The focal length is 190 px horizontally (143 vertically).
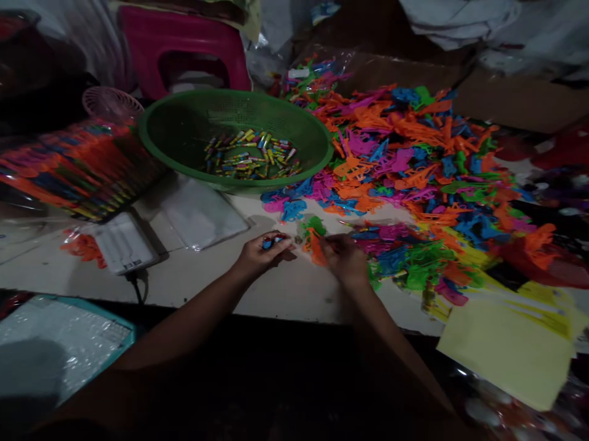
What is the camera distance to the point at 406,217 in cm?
51.1

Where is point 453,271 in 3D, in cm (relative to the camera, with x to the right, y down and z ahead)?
(31.4, 13.4, 41.6)

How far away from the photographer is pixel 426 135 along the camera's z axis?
1.351 feet

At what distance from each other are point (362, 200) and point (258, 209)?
0.257 meters

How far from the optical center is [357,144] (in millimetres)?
450

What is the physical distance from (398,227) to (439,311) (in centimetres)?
22.0

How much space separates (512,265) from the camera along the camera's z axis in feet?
1.505

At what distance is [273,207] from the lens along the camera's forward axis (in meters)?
0.435

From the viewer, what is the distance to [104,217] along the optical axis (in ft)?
1.036

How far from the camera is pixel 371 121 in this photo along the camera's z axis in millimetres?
432

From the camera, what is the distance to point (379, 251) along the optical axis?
39.9 centimetres

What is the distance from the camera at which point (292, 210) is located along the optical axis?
43.7cm

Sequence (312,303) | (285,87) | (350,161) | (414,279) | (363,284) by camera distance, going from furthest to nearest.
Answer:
1. (285,87)
2. (350,161)
3. (414,279)
4. (312,303)
5. (363,284)

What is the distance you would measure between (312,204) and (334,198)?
0.191 ft

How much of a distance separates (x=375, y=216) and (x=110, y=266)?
54.4cm

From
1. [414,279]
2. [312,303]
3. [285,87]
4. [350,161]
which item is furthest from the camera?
[285,87]

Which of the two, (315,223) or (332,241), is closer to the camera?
(332,241)

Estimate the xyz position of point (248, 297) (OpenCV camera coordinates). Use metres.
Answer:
(-0.081, 0.177, 0.331)

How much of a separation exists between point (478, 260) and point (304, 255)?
15.45 inches

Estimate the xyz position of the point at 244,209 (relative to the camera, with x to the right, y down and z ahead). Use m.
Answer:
(-0.114, -0.033, 0.431)

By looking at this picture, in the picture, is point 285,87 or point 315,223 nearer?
point 315,223

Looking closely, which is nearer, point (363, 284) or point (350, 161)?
point (363, 284)

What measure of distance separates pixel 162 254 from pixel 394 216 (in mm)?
525
